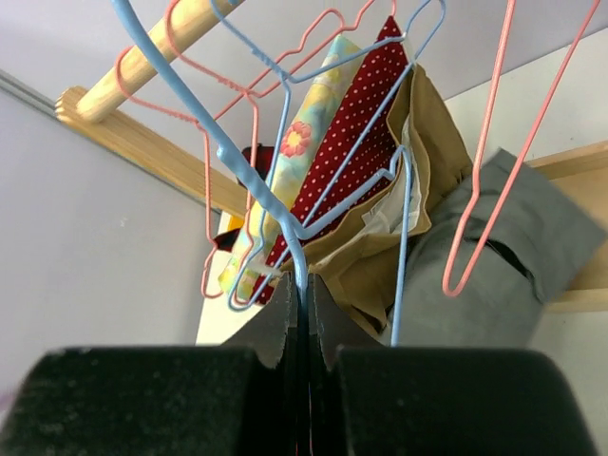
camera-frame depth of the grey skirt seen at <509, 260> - 0.41 metres
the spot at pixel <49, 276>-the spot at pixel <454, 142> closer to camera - the spot at pixel <454, 142>
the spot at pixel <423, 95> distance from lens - 0.42 metres
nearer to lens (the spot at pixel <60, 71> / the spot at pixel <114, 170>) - the spot at pixel <60, 71>
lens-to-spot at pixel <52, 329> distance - 0.81 metres
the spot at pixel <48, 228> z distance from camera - 0.85 metres
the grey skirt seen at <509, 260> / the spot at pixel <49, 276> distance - 0.91 metres
